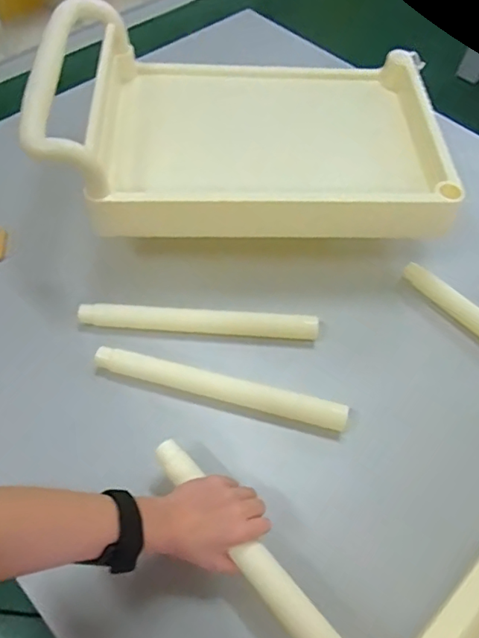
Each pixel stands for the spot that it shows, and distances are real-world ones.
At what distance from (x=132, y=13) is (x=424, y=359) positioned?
251.4 cm

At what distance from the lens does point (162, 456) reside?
0.521 meters

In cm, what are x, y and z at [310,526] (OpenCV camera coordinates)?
(7.9, 23.3, 57.5)

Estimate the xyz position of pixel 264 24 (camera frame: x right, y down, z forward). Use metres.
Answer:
(0.052, -0.603, 1.044)

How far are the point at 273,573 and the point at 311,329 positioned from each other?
11.81 inches

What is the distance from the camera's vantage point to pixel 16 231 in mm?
734

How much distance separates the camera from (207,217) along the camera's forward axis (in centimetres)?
64.5

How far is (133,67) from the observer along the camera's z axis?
0.798 m

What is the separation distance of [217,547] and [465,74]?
268.1 cm

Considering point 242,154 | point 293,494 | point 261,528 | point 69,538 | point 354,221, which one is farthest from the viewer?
point 242,154

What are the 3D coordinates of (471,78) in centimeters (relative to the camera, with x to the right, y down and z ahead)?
(111.6, -116.0, 247.5)

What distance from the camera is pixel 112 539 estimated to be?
406 mm

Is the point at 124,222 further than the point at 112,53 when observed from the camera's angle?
No

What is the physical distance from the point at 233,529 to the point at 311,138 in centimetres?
62.1

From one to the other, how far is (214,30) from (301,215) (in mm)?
631

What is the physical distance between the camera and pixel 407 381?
0.656m

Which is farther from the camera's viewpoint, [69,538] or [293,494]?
[293,494]

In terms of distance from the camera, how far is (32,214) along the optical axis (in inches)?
28.73

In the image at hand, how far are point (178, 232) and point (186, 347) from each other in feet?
0.498

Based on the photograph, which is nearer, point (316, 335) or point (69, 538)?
point (69, 538)

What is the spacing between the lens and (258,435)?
618mm

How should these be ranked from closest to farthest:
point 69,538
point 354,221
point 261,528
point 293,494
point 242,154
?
point 69,538
point 261,528
point 293,494
point 354,221
point 242,154

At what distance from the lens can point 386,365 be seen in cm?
66.6
